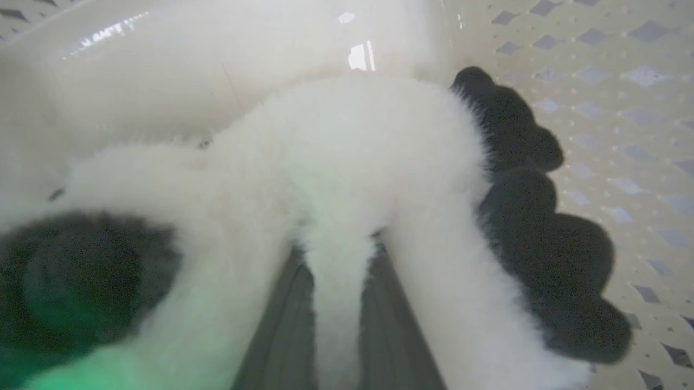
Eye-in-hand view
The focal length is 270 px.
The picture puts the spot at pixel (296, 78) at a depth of 5 in.
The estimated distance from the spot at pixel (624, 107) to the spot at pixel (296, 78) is 5 in.
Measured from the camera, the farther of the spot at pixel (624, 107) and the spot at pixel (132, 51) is the spot at pixel (132, 51).
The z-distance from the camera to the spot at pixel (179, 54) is 5 in.
